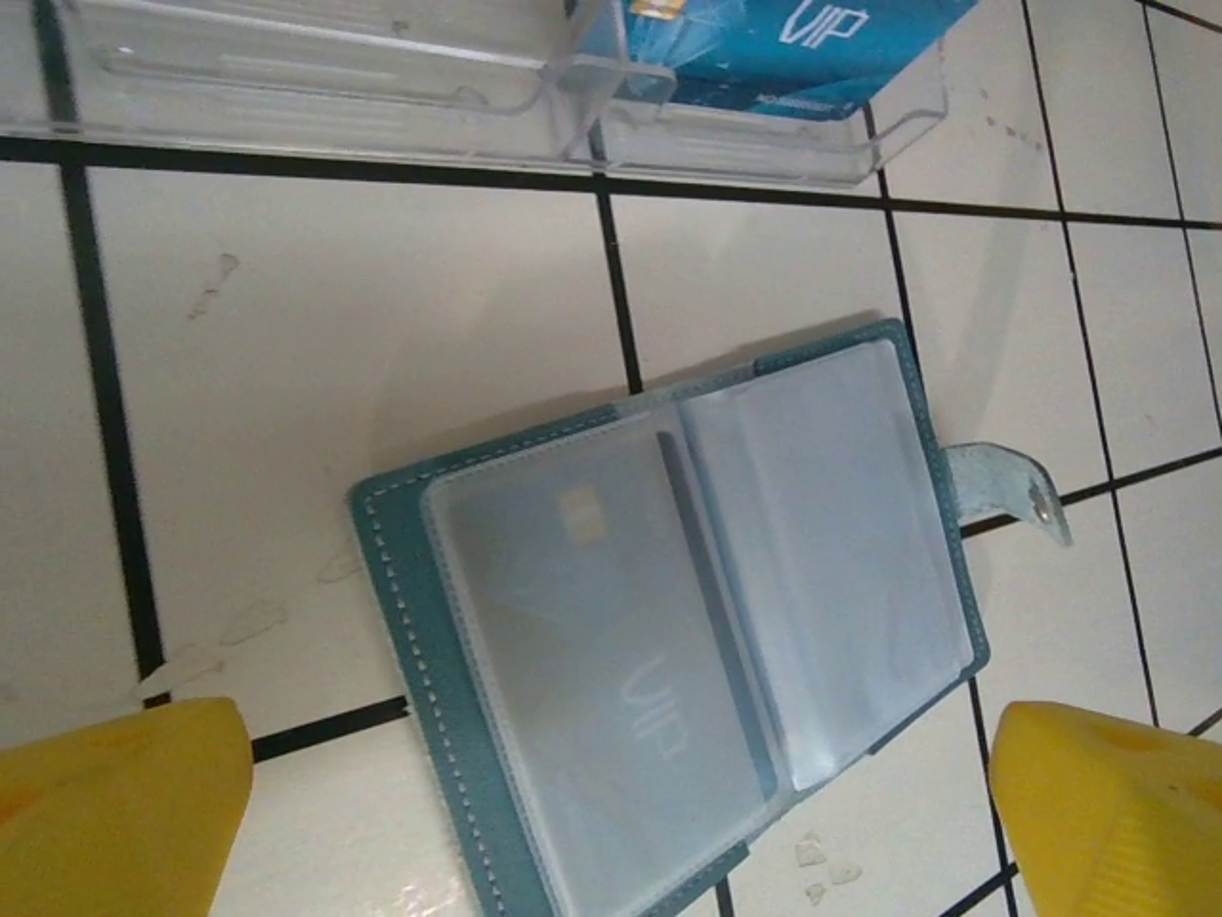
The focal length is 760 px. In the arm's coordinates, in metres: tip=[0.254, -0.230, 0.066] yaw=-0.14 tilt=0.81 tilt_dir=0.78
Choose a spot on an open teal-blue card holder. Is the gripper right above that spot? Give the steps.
Open teal-blue card holder: at (671, 631)
Where the gripper would land: (464, 686)
Gap right in the picture ≈ 0.044 m
Gap up in the picture ≈ 0.008 m
Picture right, in the arm's axes = (cos(yaw), sin(yaw)) = (cos(-0.14), sin(-0.14)) = (0.990, -0.140)
Picture up, in the arm's axes = (-sin(yaw), cos(yaw)) = (0.140, 0.990)
Move = gap right × picture right + gap up × picture up = 0.044 × (0.990, -0.140) + 0.008 × (0.140, 0.990) = (0.045, 0.002) m
New position = tip + move = (0.254, -0.230) + (0.045, 0.002) = (0.299, -0.228) m
Length of the move = √(0.045² + 0.002²) = 0.045 m
Lined up (within 0.02 m)? 0.045 ≥ 0.02, so no
